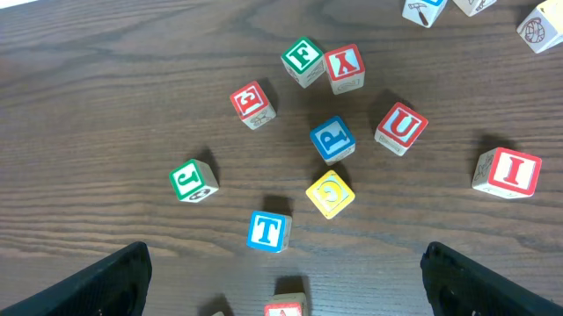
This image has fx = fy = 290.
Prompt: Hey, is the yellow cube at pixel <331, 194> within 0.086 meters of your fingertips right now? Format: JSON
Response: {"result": false}

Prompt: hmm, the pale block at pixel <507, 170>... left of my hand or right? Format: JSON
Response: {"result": "right"}

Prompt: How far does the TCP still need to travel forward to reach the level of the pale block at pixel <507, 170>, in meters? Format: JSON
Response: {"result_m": 0.113}

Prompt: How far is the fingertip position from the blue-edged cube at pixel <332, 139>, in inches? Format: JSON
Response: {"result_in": 6.3}

